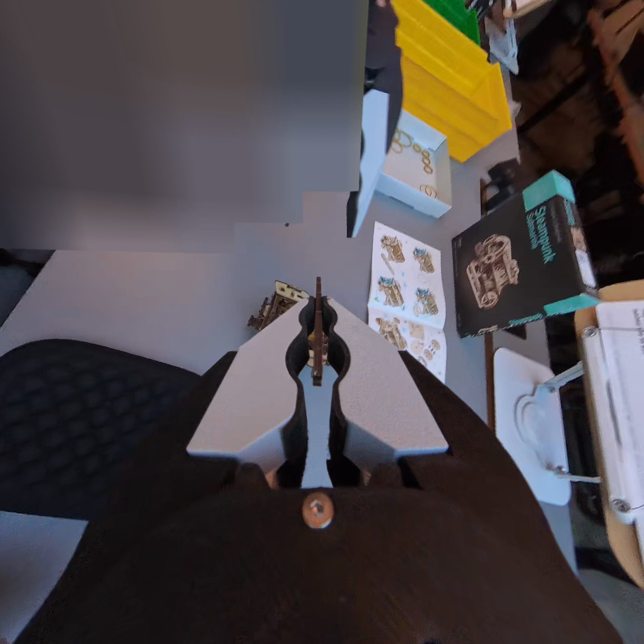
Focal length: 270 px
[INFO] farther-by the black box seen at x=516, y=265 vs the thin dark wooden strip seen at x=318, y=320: 25.2 cm
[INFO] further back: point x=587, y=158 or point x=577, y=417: Point x=587, y=158
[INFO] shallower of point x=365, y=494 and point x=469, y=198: Point x=365, y=494
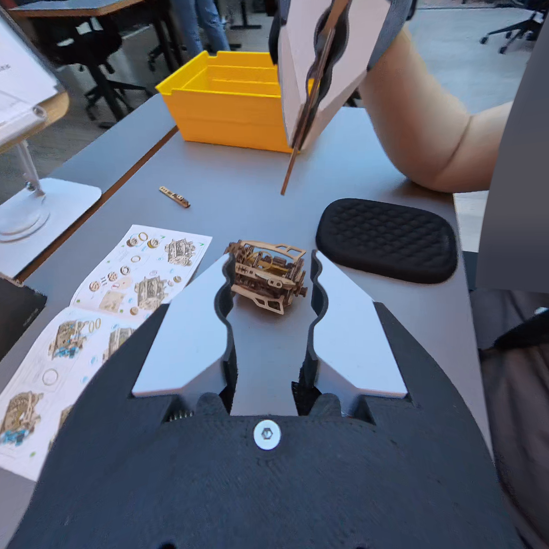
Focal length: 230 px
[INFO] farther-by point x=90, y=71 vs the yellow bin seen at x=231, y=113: 139.9 cm
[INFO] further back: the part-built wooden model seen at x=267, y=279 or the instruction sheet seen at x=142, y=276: The instruction sheet
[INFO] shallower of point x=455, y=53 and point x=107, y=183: Point x=107, y=183
